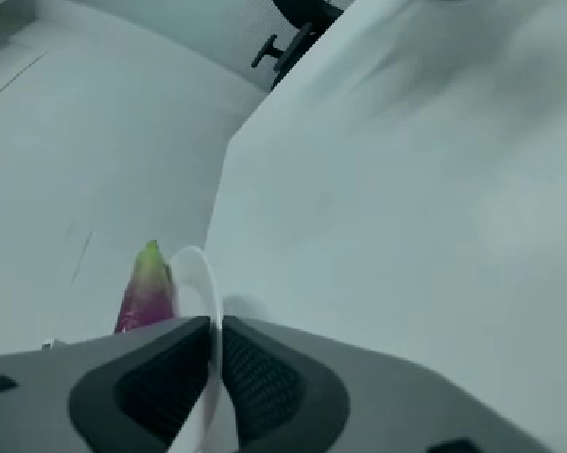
farther target (pixel 376,105, pixel 362,281):
pixel 376,105
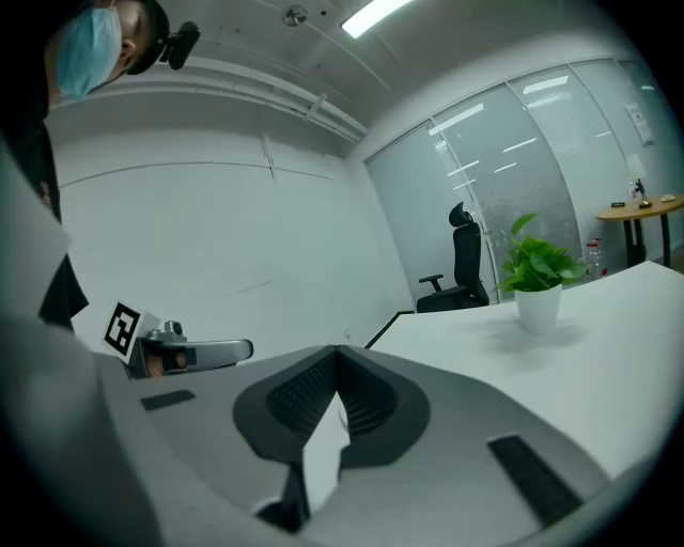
farther target (pixel 296,166, pixel 356,209):
pixel 356,209
